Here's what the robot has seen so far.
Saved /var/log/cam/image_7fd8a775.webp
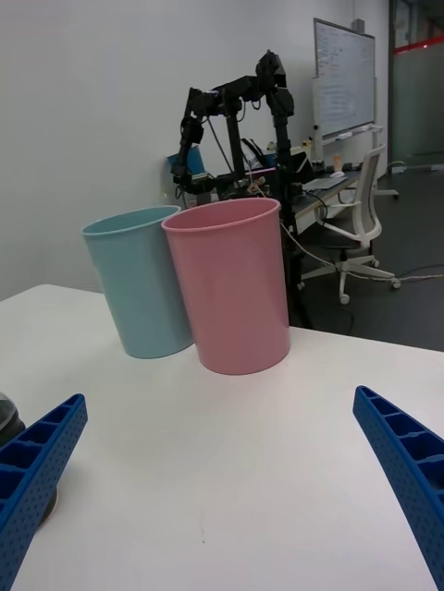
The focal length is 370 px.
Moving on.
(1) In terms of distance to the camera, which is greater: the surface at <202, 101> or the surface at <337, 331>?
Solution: The surface at <337, 331>
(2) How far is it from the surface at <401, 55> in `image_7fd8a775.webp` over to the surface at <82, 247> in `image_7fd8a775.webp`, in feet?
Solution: 21 ft
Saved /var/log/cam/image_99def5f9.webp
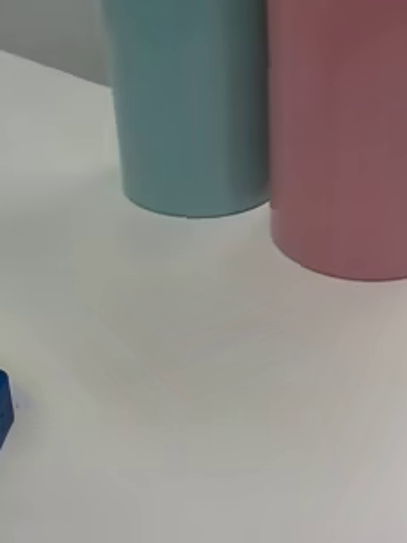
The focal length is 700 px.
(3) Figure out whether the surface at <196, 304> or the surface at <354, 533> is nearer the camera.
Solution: The surface at <354, 533>
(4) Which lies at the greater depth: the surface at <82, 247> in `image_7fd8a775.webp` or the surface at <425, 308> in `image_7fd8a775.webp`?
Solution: The surface at <425, 308> in `image_7fd8a775.webp`
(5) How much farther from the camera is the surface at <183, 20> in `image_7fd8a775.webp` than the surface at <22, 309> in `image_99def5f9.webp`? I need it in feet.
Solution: 5 ft
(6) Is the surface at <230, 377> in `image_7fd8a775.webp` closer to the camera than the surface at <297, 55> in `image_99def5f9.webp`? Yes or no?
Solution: No
